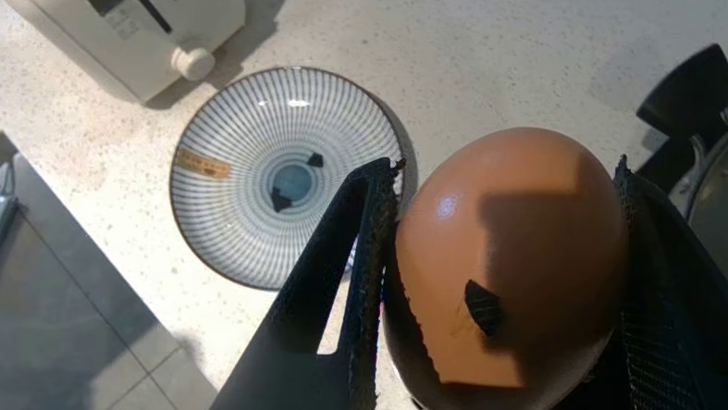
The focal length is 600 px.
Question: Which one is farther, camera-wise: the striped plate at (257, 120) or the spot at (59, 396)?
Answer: spot at (59, 396)

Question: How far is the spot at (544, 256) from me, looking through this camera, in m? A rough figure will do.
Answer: 0.09

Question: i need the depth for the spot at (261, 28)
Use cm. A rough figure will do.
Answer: 54

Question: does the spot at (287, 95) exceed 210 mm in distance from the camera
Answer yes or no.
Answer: yes

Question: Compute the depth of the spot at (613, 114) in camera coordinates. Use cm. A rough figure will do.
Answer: 47

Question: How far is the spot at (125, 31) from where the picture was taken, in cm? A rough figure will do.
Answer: 43

